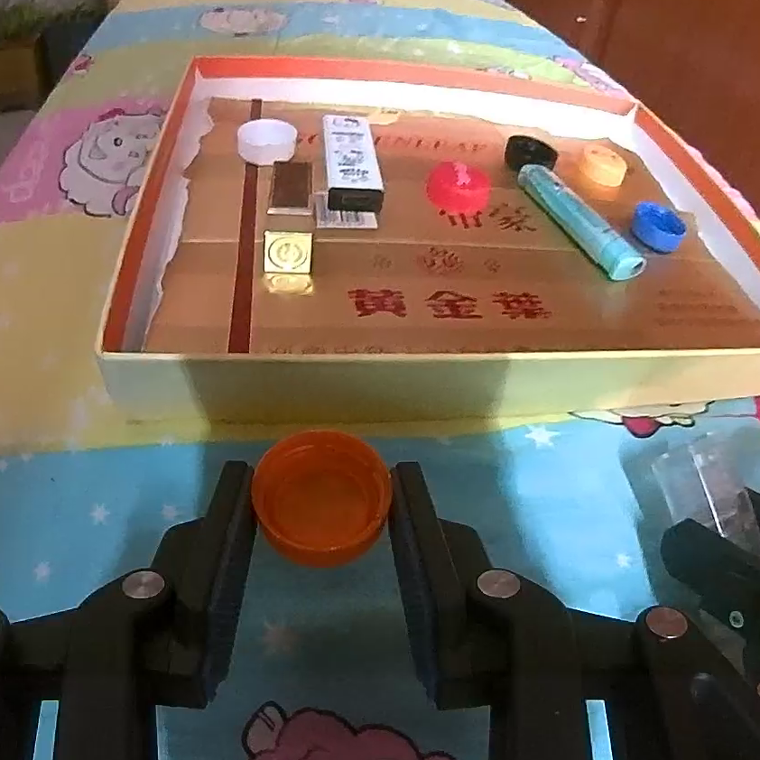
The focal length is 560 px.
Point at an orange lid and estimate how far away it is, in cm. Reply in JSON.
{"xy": [318, 487], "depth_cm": 11.9}
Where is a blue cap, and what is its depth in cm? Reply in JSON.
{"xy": [659, 227], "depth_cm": 24.9}
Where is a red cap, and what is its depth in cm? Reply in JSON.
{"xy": [458, 186], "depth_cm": 24.9}
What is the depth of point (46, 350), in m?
0.184
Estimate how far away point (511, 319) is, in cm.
19.5
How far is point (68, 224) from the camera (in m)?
0.235
